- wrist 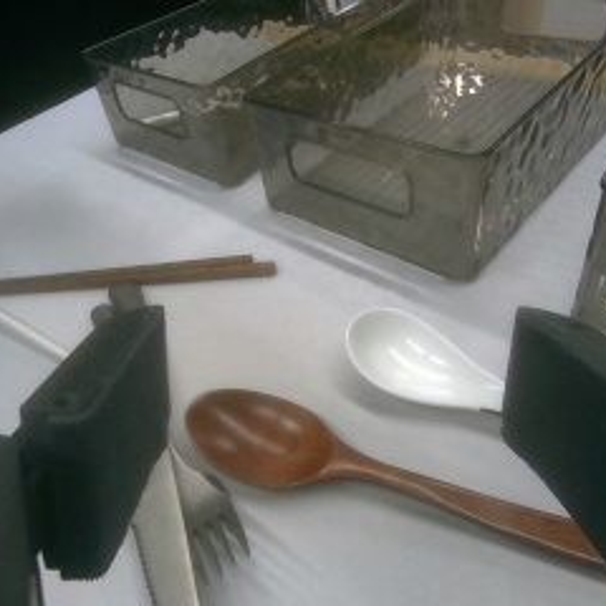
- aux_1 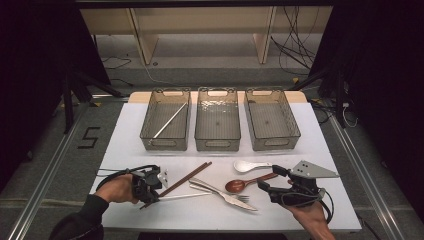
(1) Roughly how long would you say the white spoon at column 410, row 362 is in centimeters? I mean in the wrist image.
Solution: About 6.8 centimetres, I think.
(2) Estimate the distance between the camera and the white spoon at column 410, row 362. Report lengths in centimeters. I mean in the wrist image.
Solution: It's roughly 24.5 centimetres from the lens.
